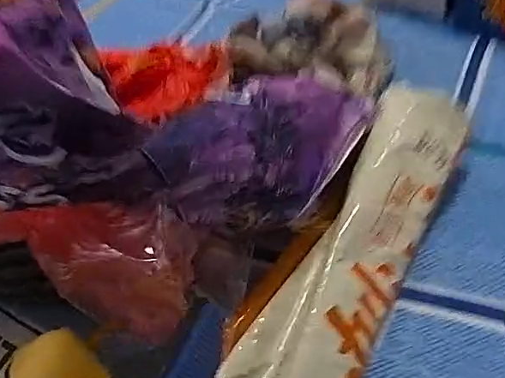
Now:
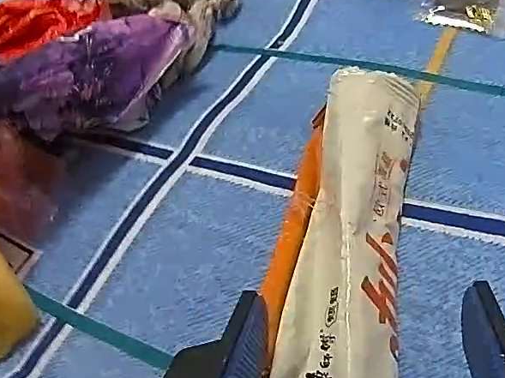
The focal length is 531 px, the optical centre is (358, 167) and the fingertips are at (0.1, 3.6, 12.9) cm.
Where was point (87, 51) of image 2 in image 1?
[267, 119]
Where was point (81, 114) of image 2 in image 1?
[256, 206]
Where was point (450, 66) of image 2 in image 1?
out of view
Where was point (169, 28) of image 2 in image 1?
[342, 100]
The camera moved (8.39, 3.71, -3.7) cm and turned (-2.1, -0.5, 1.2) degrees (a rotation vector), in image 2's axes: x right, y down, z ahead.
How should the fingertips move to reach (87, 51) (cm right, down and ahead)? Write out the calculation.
Match in image 1: (267, 119)
Lens distortion: too large to triangulate
Depth ≈ 19.2 cm
Right of the camera ≈ -11.0 cm
Down from the camera ≈ -4.7 cm
From the fingertips = (right, down, depth) - fingertips = (-11.0, -4.7, 19.2) - (0.1, 3.6, 12.9) = (-11.1, -8.3, 6.3) cm
If I closed now, would that point be between the fingertips? no
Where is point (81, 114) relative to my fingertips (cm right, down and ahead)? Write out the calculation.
Match in image 1: (256, 206)
Lens distortion: too large to triangulate
Depth ≈ 19.1 cm
Right of the camera ≈ -11.1 cm
Down from the camera ≈ -2.1 cm
From the fingertips = (right, down, depth) - fingertips = (-11.1, -2.1, 19.1) - (0.1, 3.6, 12.9) = (-11.2, -5.7, 6.2) cm
If I closed now, would that point be between the fingertips? no
